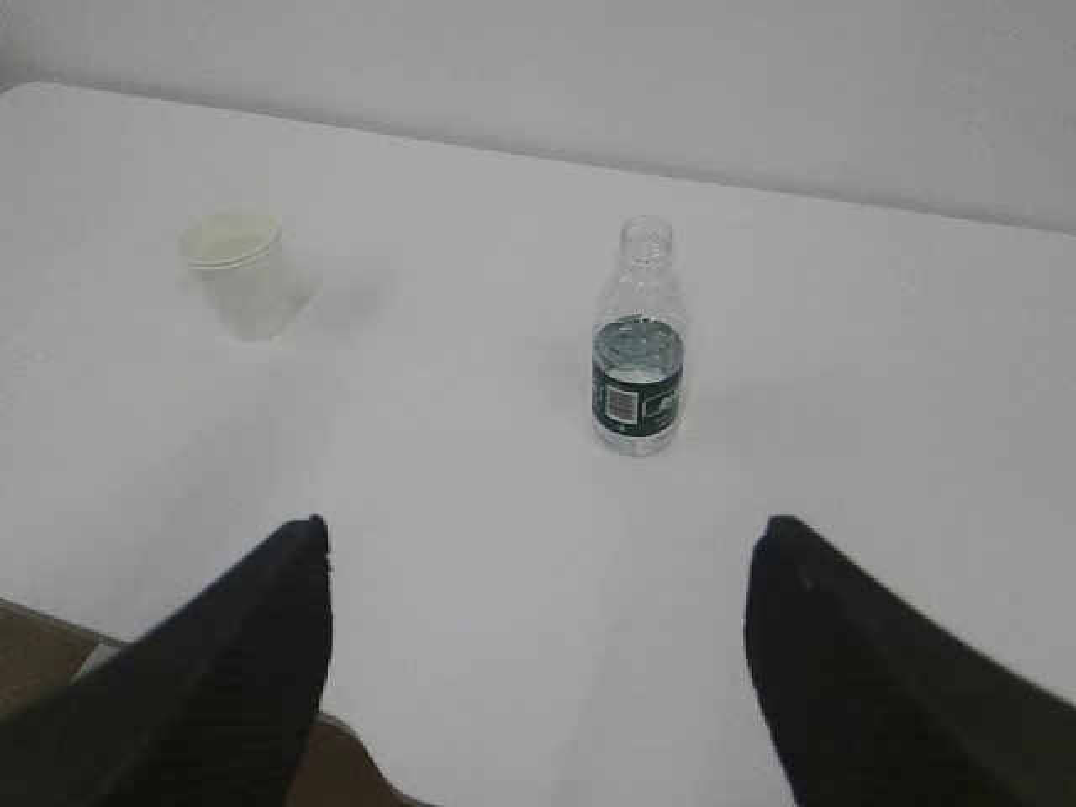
i need the depth for the bottle @ column 641, row 340
Answer in cm. Answer in a sentence.

The bottle @ column 641, row 340 sits about 49.7 centimetres away.

From the camera, how far is the paper cup @ column 244, row 271 in cm? Tell me briefly.

Depth: 61.3 centimetres.

What's the paper cup @ column 244, row 271's width in cm? Tell me briefly.

About 6.8 centimetres across.

Can u tell how long the paper cup @ column 244, row 271 is
Answer in cm. Tell me briefly.

close to 10.1 centimetres

Please determine how far apart the paper cup @ column 244, row 271 and the bottle @ column 641, row 340 are. Answer in cm. Answer in a sentence.

My estimate is 30.8 centimetres.

